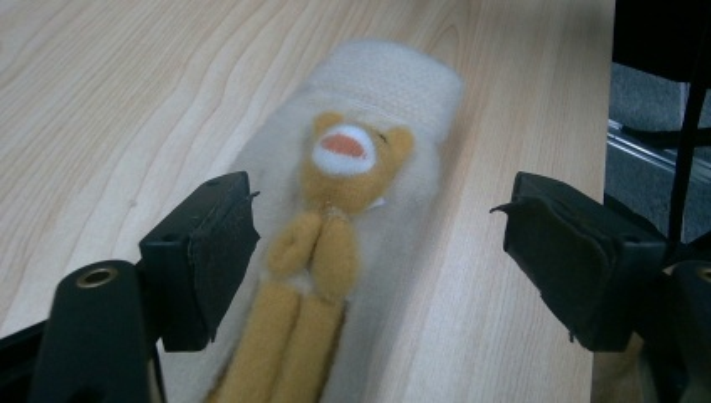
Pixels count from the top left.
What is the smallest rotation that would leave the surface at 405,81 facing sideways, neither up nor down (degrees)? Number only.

89

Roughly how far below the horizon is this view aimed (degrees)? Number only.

64

